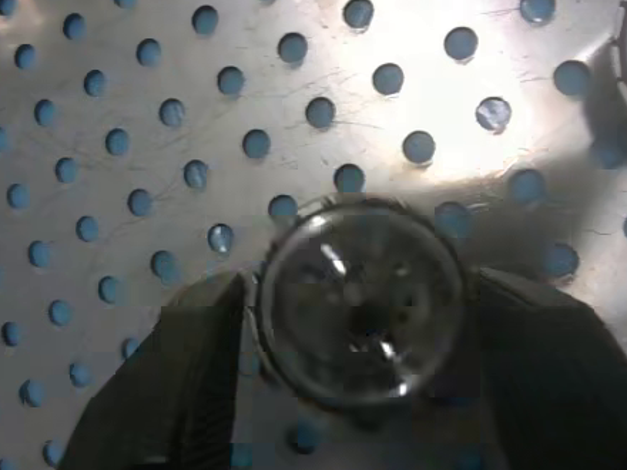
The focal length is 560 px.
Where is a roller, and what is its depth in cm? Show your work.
Location: (362, 302)
Endpoints: (307, 395), (409, 212)
Span in the image = sqrt((409 - 307)^2 + (395 - 212)^2) = 210 px
Real span ≈ 4.0 cm
Depth = focal length * real span / span in the image = 560 * 4.0 / 210 = 10.7 cm
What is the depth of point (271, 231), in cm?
12.2
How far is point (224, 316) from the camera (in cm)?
9.4
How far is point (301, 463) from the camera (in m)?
0.12
